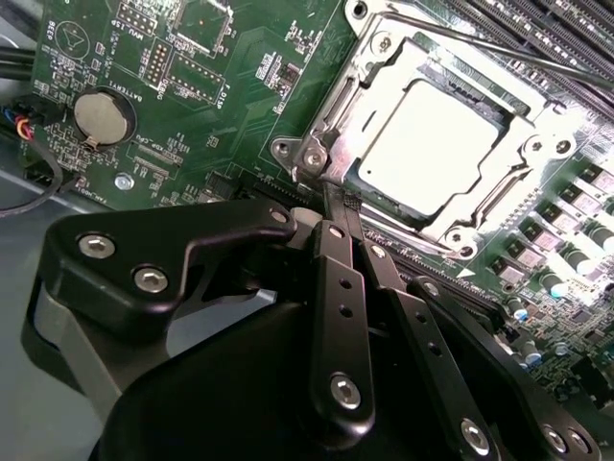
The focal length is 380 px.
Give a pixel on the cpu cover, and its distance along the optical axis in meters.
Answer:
(423, 67), 0.131 meters

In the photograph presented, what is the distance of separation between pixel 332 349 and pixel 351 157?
9.0cm

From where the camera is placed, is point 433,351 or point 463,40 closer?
point 433,351

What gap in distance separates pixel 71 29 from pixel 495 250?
19.2 centimetres

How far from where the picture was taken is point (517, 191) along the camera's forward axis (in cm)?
15.5

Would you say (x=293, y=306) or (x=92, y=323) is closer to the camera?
(x=92, y=323)

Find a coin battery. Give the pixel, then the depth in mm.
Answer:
[105, 113], 142 mm

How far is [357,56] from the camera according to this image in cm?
12.9

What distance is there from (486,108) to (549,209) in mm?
56

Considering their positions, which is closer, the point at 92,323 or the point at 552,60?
the point at 92,323

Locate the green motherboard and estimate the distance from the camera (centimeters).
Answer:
(239, 58), 13.6 centimeters

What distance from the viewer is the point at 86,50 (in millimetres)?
137

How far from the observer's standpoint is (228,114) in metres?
0.15

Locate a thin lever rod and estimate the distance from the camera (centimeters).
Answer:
(479,39), 12.9 centimeters

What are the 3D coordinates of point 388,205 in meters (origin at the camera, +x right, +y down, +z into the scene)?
(0.035, -0.010, 0.161)

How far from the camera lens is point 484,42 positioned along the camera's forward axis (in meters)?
0.13

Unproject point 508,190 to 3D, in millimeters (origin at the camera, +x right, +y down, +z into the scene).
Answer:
(81, -15, 151)

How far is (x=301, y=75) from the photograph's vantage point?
0.14 meters

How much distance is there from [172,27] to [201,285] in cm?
9.5

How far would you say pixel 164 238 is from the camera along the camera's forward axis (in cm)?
8.3

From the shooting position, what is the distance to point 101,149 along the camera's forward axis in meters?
0.15
